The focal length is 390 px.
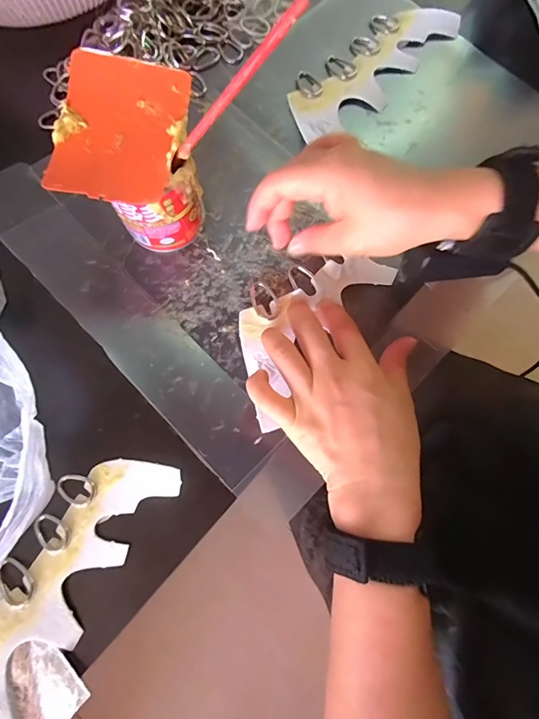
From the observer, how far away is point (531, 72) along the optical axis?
1.179 feet

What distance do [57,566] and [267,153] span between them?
0.356 m

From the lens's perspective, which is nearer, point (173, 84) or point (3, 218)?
point (173, 84)

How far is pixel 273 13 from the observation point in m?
0.374

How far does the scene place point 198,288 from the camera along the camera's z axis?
0.314 m

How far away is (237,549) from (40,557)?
0.779m

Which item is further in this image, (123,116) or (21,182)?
(21,182)

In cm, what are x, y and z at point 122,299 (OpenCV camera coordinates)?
(-11.5, -4.7, 30.6)

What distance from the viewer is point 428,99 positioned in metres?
0.359

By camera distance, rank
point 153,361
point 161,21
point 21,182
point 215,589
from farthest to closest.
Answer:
point 215,589 → point 161,21 → point 21,182 → point 153,361

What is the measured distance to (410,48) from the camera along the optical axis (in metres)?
0.370

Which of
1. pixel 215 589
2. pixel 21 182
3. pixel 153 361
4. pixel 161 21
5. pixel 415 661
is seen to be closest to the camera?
pixel 415 661

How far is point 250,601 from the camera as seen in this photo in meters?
0.938

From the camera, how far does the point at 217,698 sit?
882 mm

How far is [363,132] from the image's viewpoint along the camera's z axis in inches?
13.66

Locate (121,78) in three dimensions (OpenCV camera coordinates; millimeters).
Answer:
(-100, -189, 265)

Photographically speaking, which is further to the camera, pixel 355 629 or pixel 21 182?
pixel 21 182

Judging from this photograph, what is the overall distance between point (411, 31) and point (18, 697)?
2.005ft

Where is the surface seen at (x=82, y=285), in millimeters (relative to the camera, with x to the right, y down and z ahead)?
(-147, -58, 307)

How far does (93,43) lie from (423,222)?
34.3 centimetres

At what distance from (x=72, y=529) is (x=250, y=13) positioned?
0.472 meters

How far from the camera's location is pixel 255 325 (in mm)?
304

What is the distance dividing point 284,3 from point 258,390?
1.259ft
